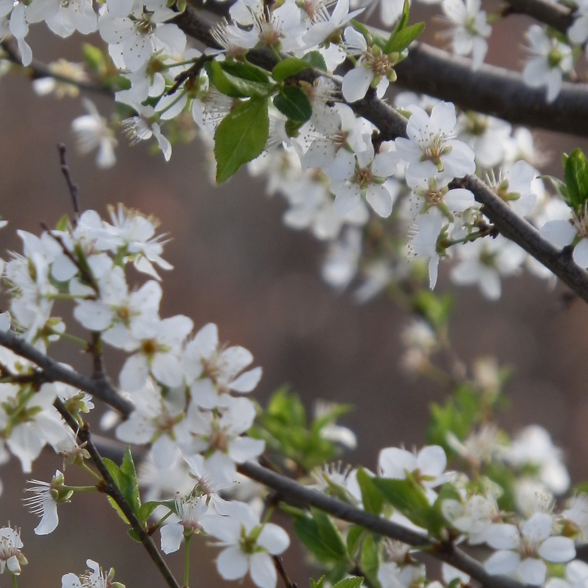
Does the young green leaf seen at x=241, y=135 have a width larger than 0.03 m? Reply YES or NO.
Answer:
NO
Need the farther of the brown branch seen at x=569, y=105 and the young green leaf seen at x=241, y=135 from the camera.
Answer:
the brown branch
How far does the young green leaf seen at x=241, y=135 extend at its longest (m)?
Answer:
~0.028 m
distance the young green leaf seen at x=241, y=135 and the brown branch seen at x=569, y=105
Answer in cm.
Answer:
~18.4 cm
